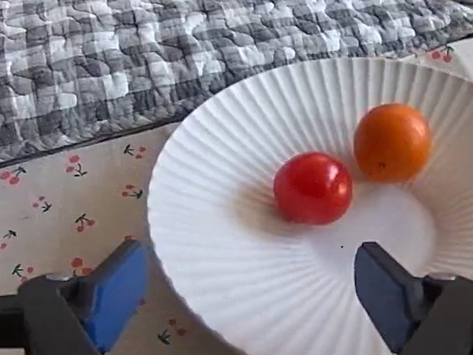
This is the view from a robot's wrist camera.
Along the viewing direction, how far away is the plate at <266, 281>, in inches? Leave out the unit.
=> 8.8
Determine whether the red tomato at <313, 190> is wider than 3.5 inches. True or false?
=> false
Find the depth of the red tomato at <313, 190>. (Unit: inches) Leave out the unit.
=> 9.9
